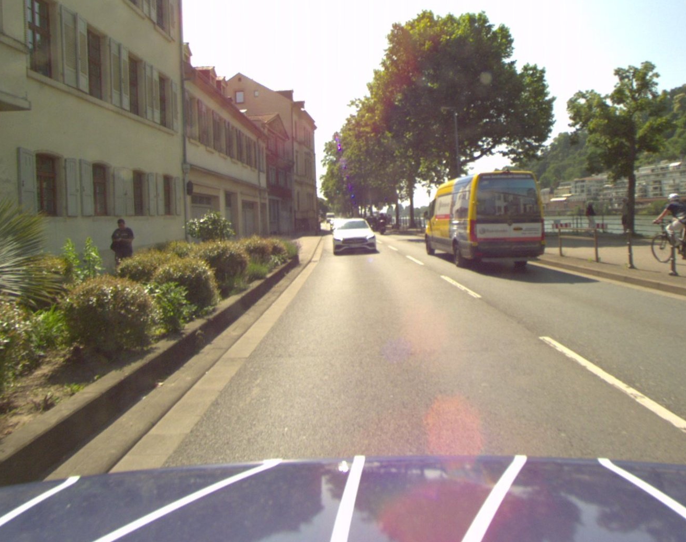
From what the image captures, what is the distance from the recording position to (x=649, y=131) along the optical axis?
19.1m

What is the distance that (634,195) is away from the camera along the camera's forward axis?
68.2 ft

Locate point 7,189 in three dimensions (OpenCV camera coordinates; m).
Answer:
(-6.94, -1.74, 10.02)

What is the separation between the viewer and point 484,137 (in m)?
27.2

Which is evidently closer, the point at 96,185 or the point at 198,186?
the point at 96,185

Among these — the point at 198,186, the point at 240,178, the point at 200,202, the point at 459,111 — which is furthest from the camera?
the point at 240,178

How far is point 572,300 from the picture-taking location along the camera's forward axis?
865 cm

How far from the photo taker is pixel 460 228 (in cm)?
1292

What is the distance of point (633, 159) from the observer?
20.6 meters

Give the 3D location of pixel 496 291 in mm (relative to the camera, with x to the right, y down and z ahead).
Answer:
(3223, 400, 9885)

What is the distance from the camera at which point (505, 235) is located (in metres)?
11.5

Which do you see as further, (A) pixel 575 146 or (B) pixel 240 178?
(B) pixel 240 178

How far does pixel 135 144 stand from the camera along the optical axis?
1518 centimetres

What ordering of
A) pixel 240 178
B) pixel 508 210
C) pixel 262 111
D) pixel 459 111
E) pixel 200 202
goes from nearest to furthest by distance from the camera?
1. pixel 508 210
2. pixel 200 202
3. pixel 459 111
4. pixel 240 178
5. pixel 262 111

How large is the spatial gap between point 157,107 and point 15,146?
7015 millimetres

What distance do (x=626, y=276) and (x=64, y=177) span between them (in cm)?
1348

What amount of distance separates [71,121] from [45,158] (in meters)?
1.47

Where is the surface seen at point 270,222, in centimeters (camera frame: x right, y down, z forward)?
(-561, -400, 3772)

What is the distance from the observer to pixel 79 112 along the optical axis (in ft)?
40.5

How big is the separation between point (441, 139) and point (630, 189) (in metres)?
11.8

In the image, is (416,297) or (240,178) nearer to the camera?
(416,297)

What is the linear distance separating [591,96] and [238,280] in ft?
64.0

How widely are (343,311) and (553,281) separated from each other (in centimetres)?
563
